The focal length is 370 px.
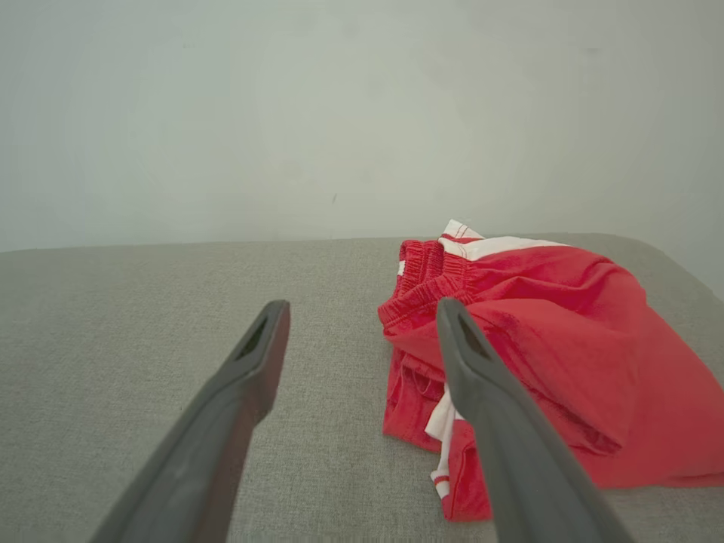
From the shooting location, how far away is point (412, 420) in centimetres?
22.4

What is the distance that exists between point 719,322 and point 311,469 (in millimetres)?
363

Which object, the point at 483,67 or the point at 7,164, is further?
the point at 7,164

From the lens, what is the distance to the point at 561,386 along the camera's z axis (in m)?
0.19

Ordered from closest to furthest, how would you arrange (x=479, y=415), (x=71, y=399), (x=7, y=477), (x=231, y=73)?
(x=479, y=415)
(x=7, y=477)
(x=71, y=399)
(x=231, y=73)

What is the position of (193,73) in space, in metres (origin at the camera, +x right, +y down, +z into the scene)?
(-0.248, -0.291, 0.542)

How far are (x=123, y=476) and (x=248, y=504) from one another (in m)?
0.09

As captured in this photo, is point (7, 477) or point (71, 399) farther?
point (71, 399)

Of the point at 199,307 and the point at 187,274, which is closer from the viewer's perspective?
the point at 199,307

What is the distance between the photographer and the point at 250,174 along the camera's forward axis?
24.26 inches

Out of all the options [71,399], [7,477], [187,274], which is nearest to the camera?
[7,477]

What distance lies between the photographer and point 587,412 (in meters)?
0.19

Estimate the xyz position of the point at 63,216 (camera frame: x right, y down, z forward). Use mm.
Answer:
(-564, -103, 700)

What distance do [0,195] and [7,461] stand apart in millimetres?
692

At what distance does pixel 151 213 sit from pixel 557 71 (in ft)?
2.27

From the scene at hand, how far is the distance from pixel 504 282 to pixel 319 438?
0.513ft

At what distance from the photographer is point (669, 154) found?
1.739ft

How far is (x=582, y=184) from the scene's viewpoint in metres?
0.57

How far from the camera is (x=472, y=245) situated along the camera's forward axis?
28.7 cm

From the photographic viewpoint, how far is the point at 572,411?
0.19 metres

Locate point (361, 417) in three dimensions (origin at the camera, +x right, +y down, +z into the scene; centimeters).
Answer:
(0.0, 9.6, 24.4)

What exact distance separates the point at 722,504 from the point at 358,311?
0.26 m

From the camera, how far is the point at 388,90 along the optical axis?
52.6 centimetres
